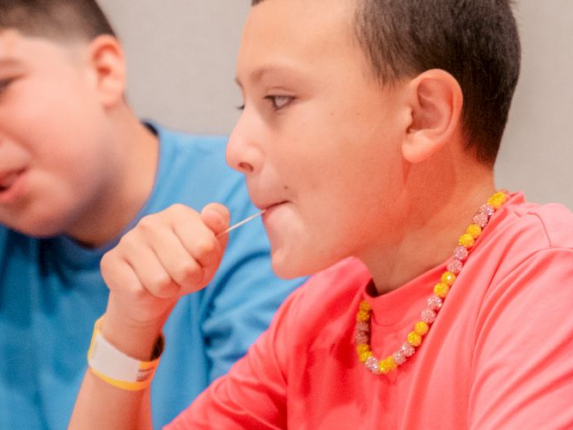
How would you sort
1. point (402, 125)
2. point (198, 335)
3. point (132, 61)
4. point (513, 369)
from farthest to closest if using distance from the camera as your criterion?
point (132, 61)
point (198, 335)
point (402, 125)
point (513, 369)

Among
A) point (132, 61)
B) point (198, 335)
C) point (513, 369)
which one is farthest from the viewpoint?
point (132, 61)

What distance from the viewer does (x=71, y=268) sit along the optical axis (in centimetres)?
160

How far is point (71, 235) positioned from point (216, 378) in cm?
33

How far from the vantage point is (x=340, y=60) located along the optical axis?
96 centimetres

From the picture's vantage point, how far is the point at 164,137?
5.23 feet

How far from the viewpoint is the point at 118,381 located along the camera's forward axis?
1.11m

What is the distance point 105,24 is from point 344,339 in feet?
2.44

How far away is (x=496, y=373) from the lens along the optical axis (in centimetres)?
83

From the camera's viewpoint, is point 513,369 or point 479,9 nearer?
point 513,369

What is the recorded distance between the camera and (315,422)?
1.03 metres

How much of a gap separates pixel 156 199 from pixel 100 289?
0.13 meters

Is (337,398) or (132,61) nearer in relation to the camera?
(337,398)

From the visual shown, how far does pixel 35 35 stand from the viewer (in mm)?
1541

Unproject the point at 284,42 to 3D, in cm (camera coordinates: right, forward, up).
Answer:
(0, 97, 13)

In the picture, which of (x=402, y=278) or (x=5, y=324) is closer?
(x=402, y=278)

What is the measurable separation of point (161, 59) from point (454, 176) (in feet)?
2.75

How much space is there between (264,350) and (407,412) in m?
0.20

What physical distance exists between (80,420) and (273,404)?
0.57 feet

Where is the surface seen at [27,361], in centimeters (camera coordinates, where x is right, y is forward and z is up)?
(-31, 161, -18)

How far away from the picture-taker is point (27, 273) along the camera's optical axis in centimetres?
163

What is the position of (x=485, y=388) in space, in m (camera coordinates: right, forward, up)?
(0.13, 0.83, -0.11)

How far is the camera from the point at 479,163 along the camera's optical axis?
1008mm
